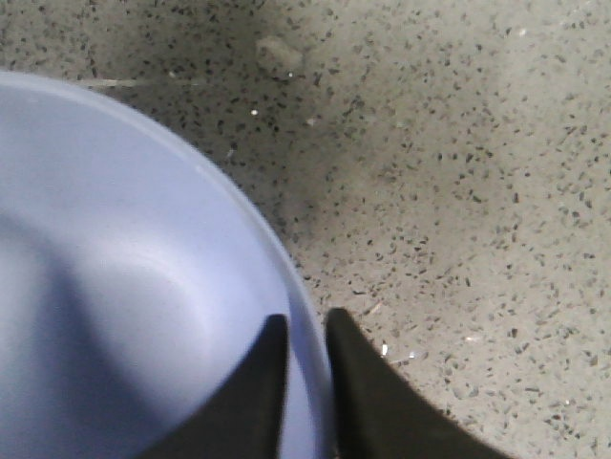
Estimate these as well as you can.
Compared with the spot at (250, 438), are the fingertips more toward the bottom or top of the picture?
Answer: top
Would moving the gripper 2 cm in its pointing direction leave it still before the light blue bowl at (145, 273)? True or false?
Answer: true
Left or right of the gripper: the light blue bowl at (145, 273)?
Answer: left
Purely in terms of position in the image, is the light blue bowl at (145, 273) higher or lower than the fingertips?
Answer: higher
